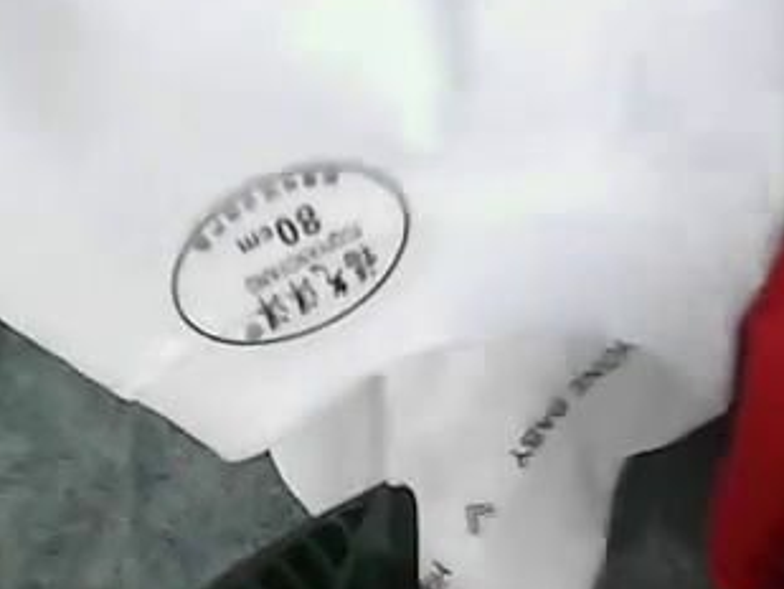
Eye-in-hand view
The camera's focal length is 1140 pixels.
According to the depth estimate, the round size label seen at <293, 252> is 17.9 centimeters from the camera.
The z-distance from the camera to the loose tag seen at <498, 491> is 18.2 centimeters.
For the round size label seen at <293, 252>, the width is 2.5 centimeters.
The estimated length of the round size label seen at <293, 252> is 3.9 centimeters.
